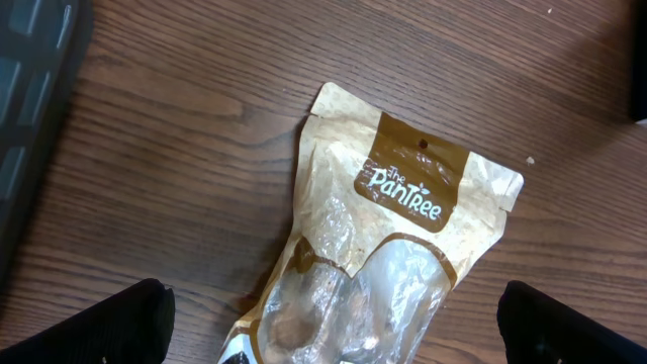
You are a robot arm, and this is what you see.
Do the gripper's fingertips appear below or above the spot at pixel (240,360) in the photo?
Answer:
Above.
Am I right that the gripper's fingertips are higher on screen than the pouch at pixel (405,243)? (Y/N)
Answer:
N.
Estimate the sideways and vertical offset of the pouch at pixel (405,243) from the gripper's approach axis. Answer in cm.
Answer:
Right 5.3 cm / down 5.8 cm.
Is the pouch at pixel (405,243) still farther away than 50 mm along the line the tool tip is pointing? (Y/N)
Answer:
Y.
